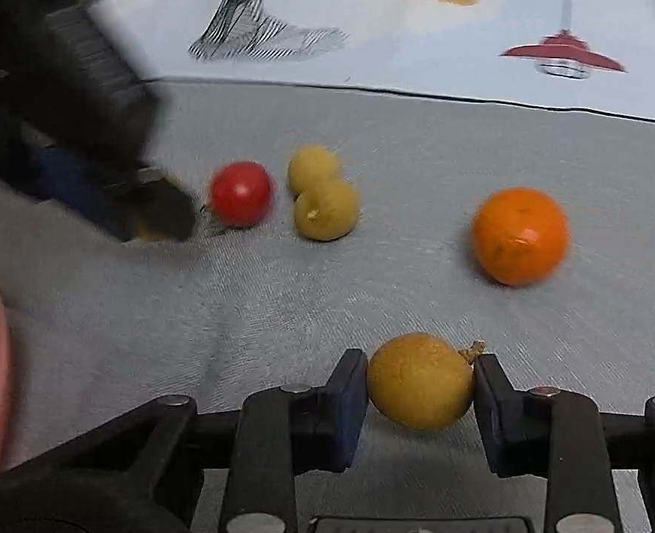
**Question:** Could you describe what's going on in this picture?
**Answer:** A black gripper is holding a round yellowish-brown fruit above a grey cloth. Other small round fruits, in red, yellow and orange, rest on the cloth, and a blurry dark mechanical part reaches in from the left. Behind them is a pale printed surface with drawings on it.

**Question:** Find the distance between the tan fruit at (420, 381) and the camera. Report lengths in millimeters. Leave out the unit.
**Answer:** 124

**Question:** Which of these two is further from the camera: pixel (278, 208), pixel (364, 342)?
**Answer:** pixel (278, 208)

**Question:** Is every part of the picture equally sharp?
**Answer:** No, the dark mechanical part at the upper left is blurred while the fruits are fairly clear.

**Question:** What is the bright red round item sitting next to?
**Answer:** Two small yellowish fruits

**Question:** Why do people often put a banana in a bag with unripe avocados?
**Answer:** The banana gives off ethylene gas, which helps the avocados ripen faster.

